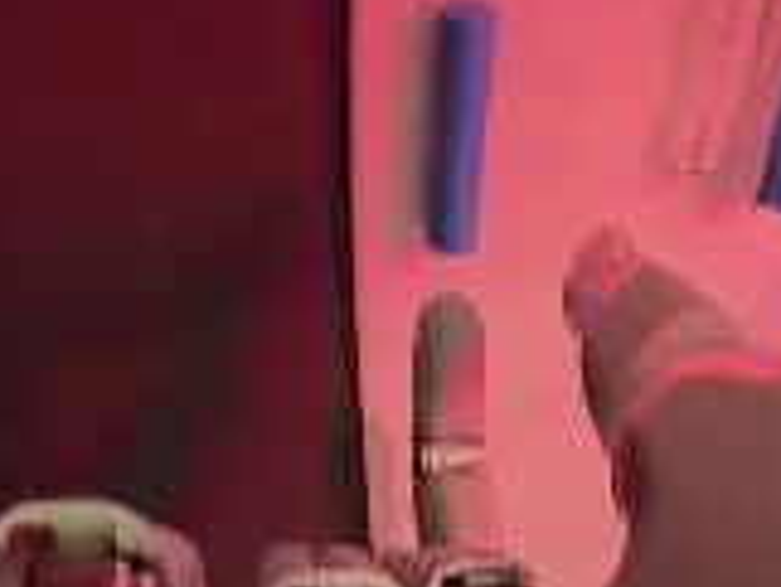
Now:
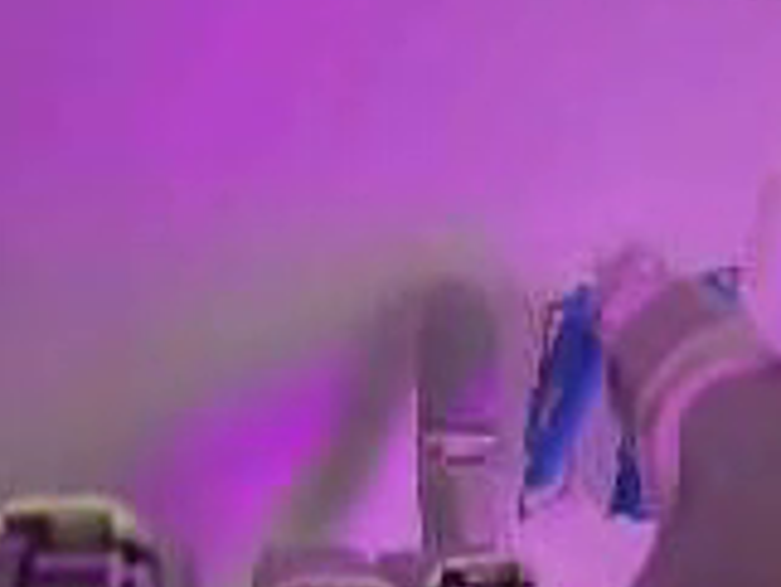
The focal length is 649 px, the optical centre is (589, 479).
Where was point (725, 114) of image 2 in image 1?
out of view
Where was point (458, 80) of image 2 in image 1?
out of view
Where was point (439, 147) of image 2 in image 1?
out of view
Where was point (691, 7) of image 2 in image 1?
out of view
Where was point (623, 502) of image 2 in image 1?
[768, 182]
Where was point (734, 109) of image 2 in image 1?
out of view
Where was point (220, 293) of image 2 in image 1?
out of view
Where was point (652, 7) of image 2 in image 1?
out of view
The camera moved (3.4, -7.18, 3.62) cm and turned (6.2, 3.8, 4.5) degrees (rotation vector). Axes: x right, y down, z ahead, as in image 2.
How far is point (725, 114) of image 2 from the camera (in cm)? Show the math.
Same point in image 1: out of view, so can't triangulate
Depth by eye ~ 18.3 cm
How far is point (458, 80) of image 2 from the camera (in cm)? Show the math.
Same point in image 1: out of view, so can't triangulate
Depth by eye ~ 11.5 cm
